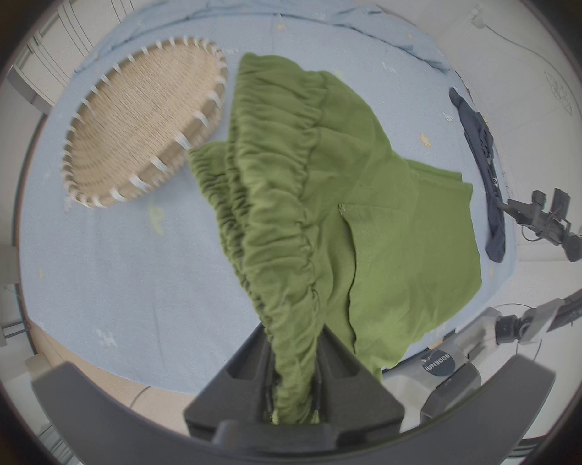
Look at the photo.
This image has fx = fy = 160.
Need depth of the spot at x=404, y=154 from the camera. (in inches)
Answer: The depth is 9.6 in.
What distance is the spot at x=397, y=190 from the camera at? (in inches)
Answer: Approximately 7.9 in.
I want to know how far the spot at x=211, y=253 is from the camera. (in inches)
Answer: Roughly 7.2 in.
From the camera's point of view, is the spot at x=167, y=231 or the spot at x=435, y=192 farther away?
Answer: Looks like the spot at x=435, y=192.
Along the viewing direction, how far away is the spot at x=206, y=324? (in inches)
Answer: The depth is 6.9 in.
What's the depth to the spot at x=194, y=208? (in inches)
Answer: About 7.2 in.
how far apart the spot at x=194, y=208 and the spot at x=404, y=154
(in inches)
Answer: The distance is about 13.9 in.
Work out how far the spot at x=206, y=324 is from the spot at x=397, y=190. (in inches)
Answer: Just about 12.3 in.
